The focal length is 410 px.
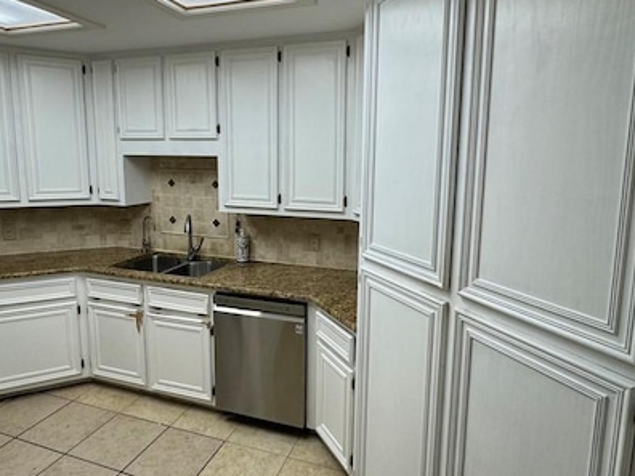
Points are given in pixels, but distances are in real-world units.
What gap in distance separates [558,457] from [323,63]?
214cm

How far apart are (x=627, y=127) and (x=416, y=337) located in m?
0.93

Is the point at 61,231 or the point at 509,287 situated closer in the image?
the point at 509,287

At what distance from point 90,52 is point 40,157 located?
0.86 meters

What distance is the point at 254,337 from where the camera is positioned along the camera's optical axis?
8.10ft

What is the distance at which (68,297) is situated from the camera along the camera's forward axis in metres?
2.88

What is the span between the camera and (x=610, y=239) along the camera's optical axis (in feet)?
2.93

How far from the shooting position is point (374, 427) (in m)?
1.83

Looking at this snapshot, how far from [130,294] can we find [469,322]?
232 centimetres

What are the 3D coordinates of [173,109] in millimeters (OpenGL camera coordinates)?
(-1012, 912, -2786)

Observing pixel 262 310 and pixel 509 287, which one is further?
pixel 262 310

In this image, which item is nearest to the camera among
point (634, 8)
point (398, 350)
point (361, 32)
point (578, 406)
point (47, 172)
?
point (634, 8)

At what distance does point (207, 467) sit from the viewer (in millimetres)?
2302

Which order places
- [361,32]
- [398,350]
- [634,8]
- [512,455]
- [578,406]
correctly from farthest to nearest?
[361,32] → [398,350] → [512,455] → [578,406] → [634,8]

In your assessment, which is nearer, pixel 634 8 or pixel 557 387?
pixel 634 8

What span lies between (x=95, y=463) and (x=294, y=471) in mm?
1093

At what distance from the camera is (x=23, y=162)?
2855 mm

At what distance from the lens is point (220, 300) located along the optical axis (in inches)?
99.2

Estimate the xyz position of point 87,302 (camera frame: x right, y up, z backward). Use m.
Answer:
(-1.66, -0.45, -2.93)

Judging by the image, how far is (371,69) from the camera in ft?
5.36

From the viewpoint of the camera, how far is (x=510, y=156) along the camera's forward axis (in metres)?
1.09

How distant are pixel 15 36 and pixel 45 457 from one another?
8.30 feet

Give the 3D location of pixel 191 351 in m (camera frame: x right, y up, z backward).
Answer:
(-0.83, -0.73, -2.71)
